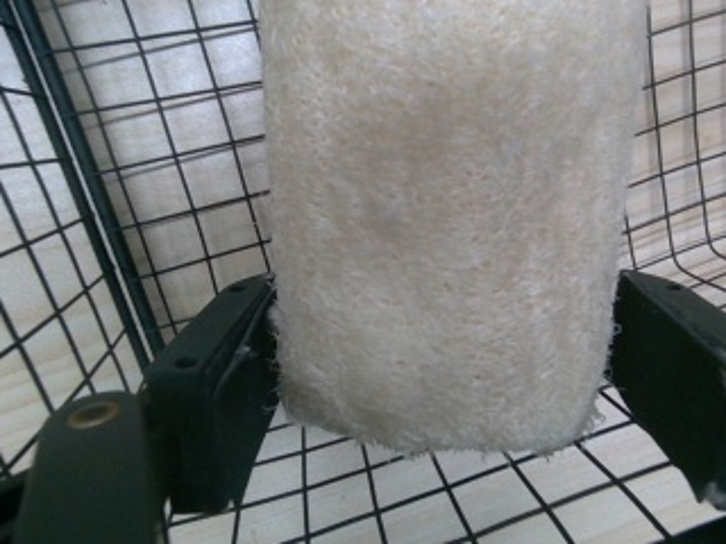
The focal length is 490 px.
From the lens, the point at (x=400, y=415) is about 70 mm away.
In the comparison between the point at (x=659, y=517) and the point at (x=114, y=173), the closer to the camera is the point at (x=114, y=173).
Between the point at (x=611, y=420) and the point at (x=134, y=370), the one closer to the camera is the point at (x=134, y=370).
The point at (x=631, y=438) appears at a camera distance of 164 mm.
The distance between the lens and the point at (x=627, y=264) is 148 mm.
